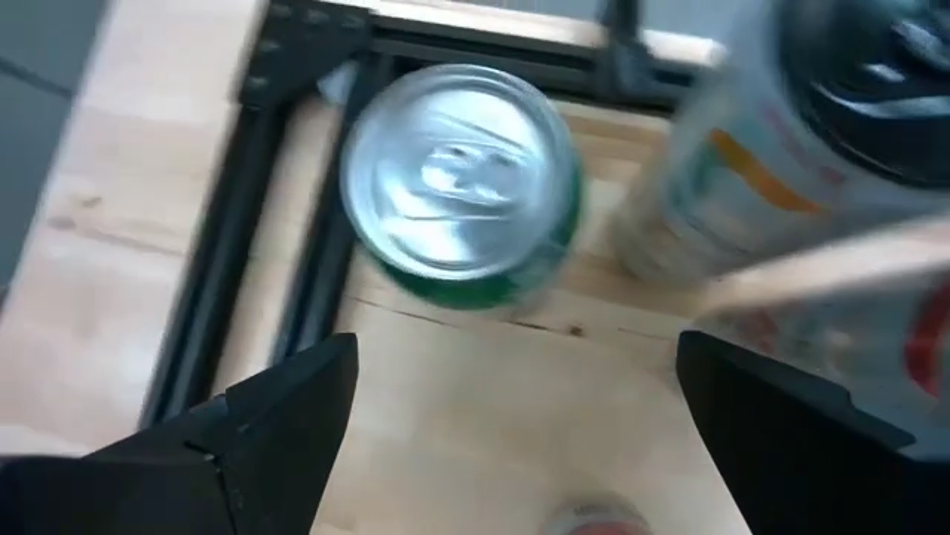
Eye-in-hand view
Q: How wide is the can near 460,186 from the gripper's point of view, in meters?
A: About 0.066 meters, judging by the image.
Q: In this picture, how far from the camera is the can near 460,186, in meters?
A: Estimated at 0.130 meters.
